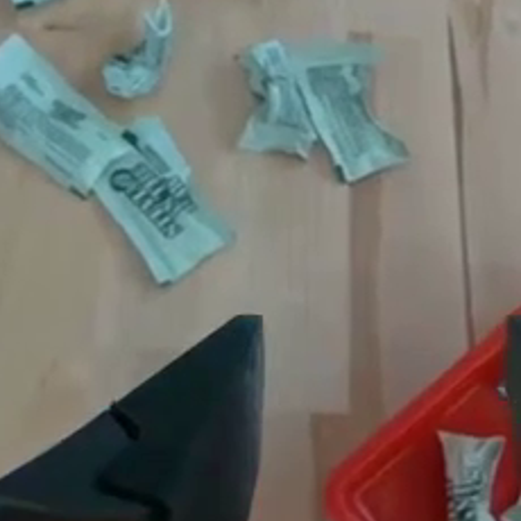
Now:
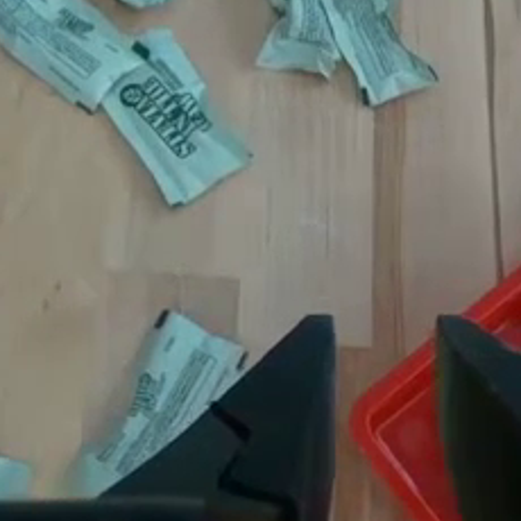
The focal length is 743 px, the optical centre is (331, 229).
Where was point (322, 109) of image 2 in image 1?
[301, 188]
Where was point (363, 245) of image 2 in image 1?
[341, 316]
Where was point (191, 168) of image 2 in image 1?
[178, 248]
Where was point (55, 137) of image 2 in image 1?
[50, 222]
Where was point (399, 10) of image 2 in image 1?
[372, 91]
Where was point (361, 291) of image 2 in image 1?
[339, 362]
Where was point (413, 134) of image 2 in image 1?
[387, 209]
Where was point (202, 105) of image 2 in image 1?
[188, 187]
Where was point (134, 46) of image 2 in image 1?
[124, 134]
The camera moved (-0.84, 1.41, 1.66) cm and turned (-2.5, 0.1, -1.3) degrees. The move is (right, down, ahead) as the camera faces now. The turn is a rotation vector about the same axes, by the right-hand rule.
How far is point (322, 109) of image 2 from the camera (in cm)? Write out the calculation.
In image 1: (301, 188)
Lens distortion: small
Without the rotation = (301, 188) rotated by (2.5, -0.1, 1.3) degrees = (301, 155)
Shift in y = 155 - 109 = 46 px
Pixels from centre = 155 - 229 = -74 px
Depth = (focal length * move down - pixels from centre * move ahead) / shift = (743 * 1.41 - (-74) * 1.66) / 46 = (1047.63 - (-122.84)) / 46 = 1170.47 / 46 = 25.4 cm
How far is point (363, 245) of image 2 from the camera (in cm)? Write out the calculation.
In image 1: (341, 316)
Lens distortion: small
Without the rotation = (341, 316) rotated by (2.5, -0.1, 1.3) degrees = (338, 283)
Shift in y = 283 - 245 = 38 px
Pixels from centre = 283 - 229 = 54 px
Depth = (focal length * move down - pixels from centre * move ahead) / shift = (743 * 1.41 - 54 * 1.66) / 38 = (1047.63 - 89.64) / 38 = 957.99 / 38 = 25.2 cm
